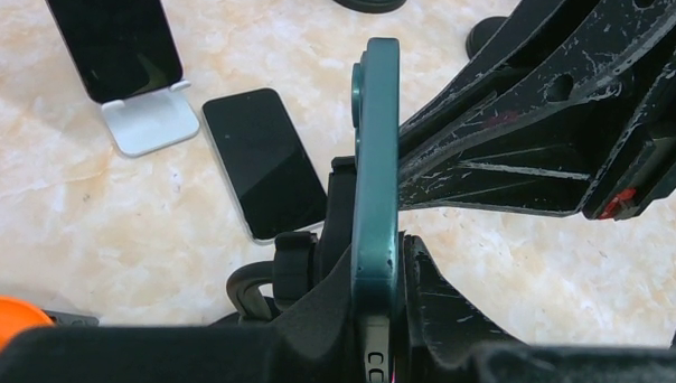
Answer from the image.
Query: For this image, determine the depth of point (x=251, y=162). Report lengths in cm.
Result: Roughly 41.8 centimetres.
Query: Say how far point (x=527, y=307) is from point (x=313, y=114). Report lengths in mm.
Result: 259 millimetres or so.
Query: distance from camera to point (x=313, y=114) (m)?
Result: 0.466 metres from the camera.
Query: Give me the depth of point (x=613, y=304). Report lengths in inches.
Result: Estimated at 16.0 inches.
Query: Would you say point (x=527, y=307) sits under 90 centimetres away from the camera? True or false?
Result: true
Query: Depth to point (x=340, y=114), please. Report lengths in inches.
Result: It's roughly 18.5 inches from the lens.
